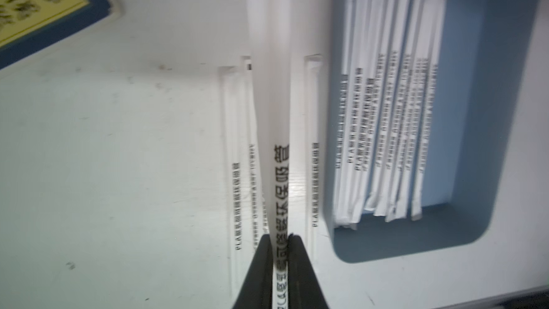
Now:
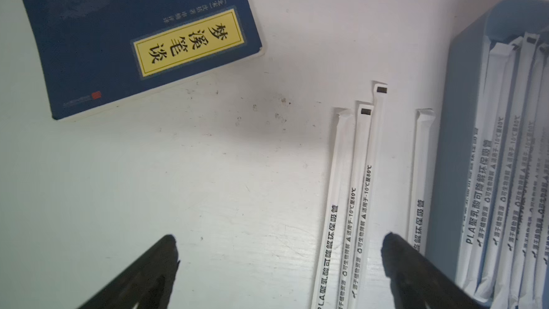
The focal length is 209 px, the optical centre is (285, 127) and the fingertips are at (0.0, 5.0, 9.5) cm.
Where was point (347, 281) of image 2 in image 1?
[259, 221]
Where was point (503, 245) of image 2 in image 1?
[384, 166]
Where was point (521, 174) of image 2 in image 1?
[398, 105]
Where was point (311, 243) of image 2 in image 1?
[222, 199]
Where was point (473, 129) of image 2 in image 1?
[352, 70]
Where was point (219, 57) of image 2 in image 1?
[61, 26]
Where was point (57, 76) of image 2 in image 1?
out of view
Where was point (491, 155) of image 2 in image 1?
[374, 91]
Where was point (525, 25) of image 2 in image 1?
out of view
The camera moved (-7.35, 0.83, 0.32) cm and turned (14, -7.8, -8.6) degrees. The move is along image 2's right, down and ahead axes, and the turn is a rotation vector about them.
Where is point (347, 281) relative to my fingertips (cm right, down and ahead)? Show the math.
Match in image 1: (259, 221)
Lens distortion: small
Corrected for the turn = (259, 221) rotated by (-14, 7.8, 8.6) degrees = (266, 286)
Parallax in x = 266 - 347 = -81 px
Pixels from centre = 266 - 285 = -19 px
Depth = (focal length * move right - pixels from centre * move ahead) / parallax = (209 * (-7.35) - (-19) * 0.32) / (-81) = (-1536.15 - (-6.08)) / (-81) = -1530.07 / (-81) = 18.9 cm
Right of the camera ≈ 5.7 cm
Down from the camera ≈ 13.1 cm
Offset = (right, down, depth) - fingertips = (5.7, 13.1, 18.9) - (0.0, 5.0, 9.5) = (5.7, 8.1, 9.4) cm
Between the fingers? no
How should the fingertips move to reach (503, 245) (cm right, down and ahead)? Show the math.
Match in image 1: (384, 166)
Lens distortion: small
Corrected for the turn = (384, 166) rotated by (-14, 7.8, 8.6) degrees = (421, 248)
Parallax in x = 421 - 503 = -82 px
Pixels from centre = 421 - 285 = 136 px
Depth = (focal length * move right - pixels from centre * move ahead) / parallax = (209 * (-7.35) - 136 * 0.32) / (-82) = (-1536.15 - 43.52) / (-82) = -1579.67 / (-82) = 19.3 cm
Right of the camera ≈ 20.2 cm
Down from the camera ≈ 10.3 cm
Offset = (right, down, depth) - fingertips = (20.2, 10.3, 19.3) - (0.0, 5.0, 9.5) = (20.2, 5.3, 9.8) cm
Between the fingers? no
